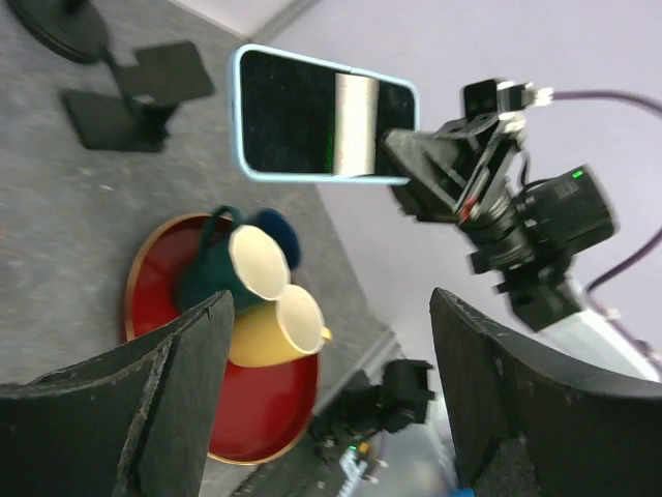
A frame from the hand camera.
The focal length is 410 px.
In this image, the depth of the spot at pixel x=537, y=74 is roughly 72 centimetres.
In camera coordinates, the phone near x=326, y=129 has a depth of 26 centimetres.
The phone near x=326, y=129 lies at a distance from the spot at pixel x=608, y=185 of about 66 centimetres.
